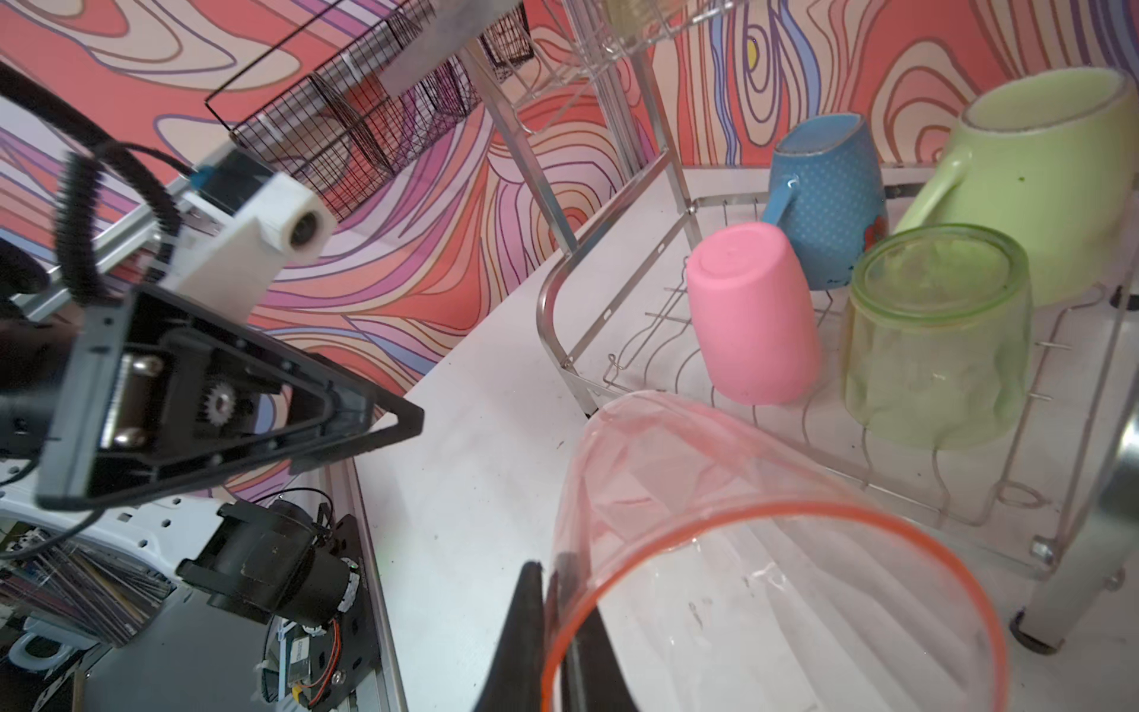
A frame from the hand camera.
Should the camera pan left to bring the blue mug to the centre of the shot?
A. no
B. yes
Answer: A
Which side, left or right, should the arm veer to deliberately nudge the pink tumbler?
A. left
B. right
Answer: B
